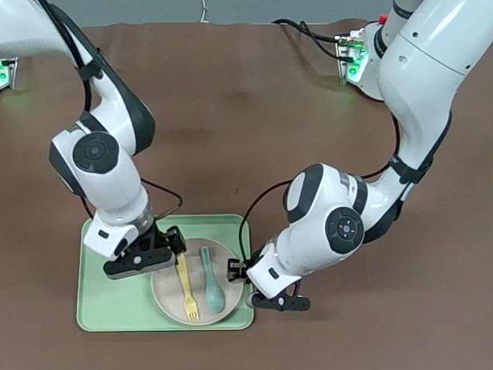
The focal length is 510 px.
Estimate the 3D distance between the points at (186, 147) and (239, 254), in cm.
30.7
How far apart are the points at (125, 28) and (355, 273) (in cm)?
88.6
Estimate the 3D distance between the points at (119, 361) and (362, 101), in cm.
88.5
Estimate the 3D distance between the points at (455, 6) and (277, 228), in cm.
60.7
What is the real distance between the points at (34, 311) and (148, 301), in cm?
25.2
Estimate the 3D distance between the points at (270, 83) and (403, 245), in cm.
53.0
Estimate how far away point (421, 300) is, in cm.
110.2
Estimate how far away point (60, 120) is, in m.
1.288
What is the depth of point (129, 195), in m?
0.765
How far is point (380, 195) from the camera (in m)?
0.831
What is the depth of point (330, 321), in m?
1.086
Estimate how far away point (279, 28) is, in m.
1.378
